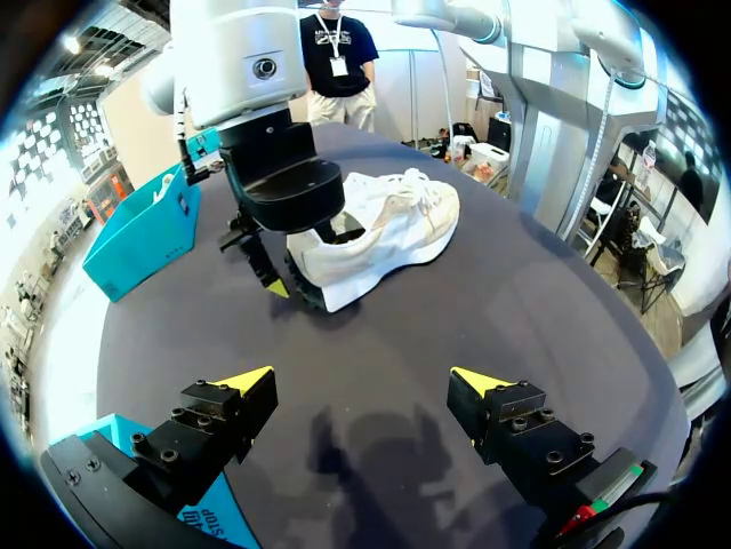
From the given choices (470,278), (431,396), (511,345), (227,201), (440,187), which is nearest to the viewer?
(431,396)

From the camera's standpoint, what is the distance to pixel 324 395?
0.234 meters

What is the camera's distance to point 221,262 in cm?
39.0

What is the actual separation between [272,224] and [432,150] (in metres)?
2.811

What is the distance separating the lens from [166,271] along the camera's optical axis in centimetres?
39.8

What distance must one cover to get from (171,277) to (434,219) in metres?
0.504

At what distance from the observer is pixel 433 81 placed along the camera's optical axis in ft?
6.319

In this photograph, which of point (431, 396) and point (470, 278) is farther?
point (470, 278)

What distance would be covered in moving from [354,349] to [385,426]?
0.094 metres

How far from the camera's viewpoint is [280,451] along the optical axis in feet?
0.636

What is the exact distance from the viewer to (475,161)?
1977mm

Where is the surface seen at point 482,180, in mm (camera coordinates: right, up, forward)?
(1079, 905, 1869)

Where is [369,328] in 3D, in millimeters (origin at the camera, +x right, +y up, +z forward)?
(7, -58, 283)

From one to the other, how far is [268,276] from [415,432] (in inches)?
8.65

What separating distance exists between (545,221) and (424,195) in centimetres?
62.1

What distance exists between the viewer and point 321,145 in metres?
0.727

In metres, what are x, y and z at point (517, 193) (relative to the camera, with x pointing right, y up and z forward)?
(0.529, 0.295, 0.668)

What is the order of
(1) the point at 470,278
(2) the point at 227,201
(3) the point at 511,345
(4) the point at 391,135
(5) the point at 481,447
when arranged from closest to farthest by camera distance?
(5) the point at 481,447 < (3) the point at 511,345 < (1) the point at 470,278 < (2) the point at 227,201 < (4) the point at 391,135

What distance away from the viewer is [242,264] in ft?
1.243

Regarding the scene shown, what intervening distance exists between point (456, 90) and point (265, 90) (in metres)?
3.081

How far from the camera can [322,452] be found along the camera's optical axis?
19.3cm

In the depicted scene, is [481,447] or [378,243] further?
[378,243]
